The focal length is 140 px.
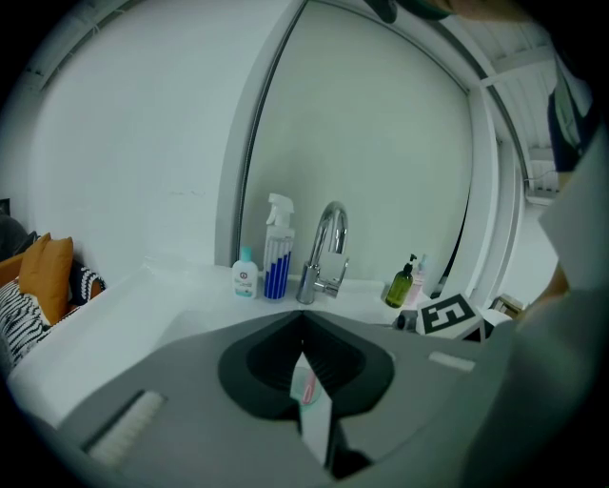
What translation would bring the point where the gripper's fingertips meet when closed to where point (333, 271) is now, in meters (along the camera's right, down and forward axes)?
(0.109, 0.062, 0.461)

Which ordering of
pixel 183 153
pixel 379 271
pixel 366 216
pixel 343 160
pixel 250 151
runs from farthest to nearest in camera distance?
pixel 379 271, pixel 366 216, pixel 343 160, pixel 250 151, pixel 183 153

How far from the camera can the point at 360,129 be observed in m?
0.494

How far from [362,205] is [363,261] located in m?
0.257

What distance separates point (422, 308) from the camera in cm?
13.3

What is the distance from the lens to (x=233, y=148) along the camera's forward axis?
34.6 cm

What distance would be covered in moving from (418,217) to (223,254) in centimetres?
89.5

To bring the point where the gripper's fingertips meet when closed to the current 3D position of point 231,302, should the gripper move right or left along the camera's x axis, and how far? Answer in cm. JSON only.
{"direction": "left", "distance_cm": 17.9}

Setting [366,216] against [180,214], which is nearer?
[180,214]

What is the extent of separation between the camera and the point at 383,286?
1.497 feet

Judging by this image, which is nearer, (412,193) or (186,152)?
(186,152)

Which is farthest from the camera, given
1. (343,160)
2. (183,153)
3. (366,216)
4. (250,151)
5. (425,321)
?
(366,216)

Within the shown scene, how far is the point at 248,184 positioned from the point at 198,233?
25.1cm

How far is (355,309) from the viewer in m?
0.378

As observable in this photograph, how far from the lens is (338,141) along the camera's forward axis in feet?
1.622

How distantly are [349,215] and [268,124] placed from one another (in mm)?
480

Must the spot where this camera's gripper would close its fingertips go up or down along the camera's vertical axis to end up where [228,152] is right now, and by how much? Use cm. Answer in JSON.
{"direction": "up", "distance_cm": 29.7}

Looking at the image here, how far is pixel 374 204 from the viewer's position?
579mm

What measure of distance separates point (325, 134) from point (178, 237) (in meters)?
0.623

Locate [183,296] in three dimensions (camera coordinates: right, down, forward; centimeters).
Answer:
(-29.5, 13.2, 27.6)

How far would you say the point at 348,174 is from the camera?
1.747 feet

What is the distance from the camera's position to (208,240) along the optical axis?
0.354m

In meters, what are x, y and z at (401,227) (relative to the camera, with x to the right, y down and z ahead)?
(0.473, -0.076, 0.627)

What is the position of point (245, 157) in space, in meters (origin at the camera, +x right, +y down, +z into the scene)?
(-0.213, -0.309, 0.457)

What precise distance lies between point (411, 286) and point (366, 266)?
0.242 metres

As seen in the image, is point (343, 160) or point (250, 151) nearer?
point (250, 151)

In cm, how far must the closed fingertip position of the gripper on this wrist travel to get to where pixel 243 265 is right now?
23.8
